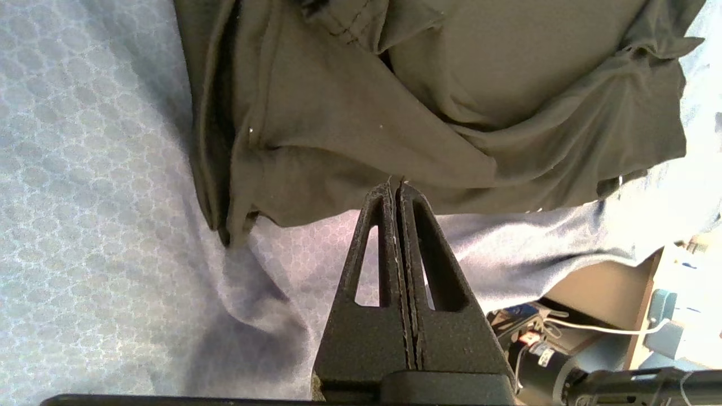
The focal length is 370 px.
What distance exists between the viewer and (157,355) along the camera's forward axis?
6.89 inches

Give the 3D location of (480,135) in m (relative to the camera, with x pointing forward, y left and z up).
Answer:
(0.266, -0.086, 0.053)

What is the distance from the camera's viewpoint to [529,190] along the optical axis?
12.80 inches

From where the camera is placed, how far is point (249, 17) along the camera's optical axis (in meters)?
0.142

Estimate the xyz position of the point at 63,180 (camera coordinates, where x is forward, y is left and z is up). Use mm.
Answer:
(133, 109, 10)

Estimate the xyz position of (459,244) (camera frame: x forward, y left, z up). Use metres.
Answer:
(0.278, -0.074, -0.028)

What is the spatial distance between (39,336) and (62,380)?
0.024 m

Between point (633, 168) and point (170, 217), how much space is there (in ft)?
1.700

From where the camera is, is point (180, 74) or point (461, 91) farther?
point (461, 91)

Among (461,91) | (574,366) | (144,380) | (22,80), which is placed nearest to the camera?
(22,80)

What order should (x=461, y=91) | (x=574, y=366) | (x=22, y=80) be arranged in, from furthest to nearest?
(x=574, y=366)
(x=461, y=91)
(x=22, y=80)

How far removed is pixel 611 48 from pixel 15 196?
1.539 ft

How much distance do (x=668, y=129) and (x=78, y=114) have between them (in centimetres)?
59.8

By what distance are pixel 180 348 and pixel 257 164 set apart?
0.102m

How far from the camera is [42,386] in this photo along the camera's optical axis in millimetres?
149

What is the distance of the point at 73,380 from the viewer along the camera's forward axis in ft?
0.510

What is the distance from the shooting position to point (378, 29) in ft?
0.576

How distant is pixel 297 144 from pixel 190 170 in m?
0.048

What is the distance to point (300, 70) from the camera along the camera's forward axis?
167 millimetres

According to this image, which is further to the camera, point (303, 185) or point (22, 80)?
point (303, 185)

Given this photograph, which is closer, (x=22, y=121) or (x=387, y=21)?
(x=22, y=121)

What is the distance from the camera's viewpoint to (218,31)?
0.457ft

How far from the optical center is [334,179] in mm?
192
